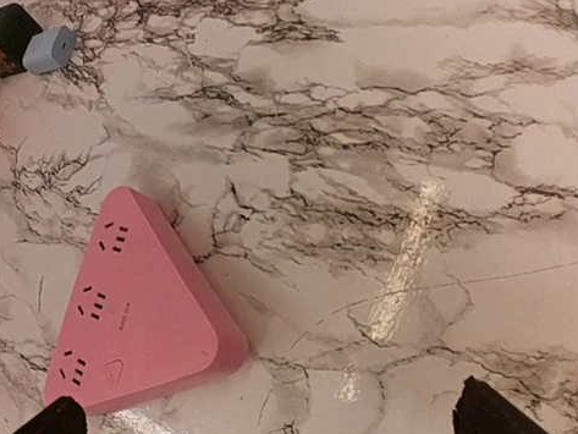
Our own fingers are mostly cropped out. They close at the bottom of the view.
Prompt: By how much should the gripper move forward to bring its tips level with the cube near (x=5, y=33)? In m, please.
Response: 0.329m more.

Prompt: if the hand moves 0.045m straight ahead, does it still fall short of the pink power strip near (x=149, y=330)
(yes/no)
Response: yes

Prompt: For the hand to aim right at the cube near (x=5, y=33), up or down according to its camera?
Response: That's a move up.

Prompt: In the photo, does the pink power strip near (x=149, y=330) appear to the left of the hand? (yes/no)
Response: yes

Prompt: Compute the lateral displacement of the cube near (x=5, y=33) from the center of the fingertips. In m, please.
Response: That's 0.256m left.

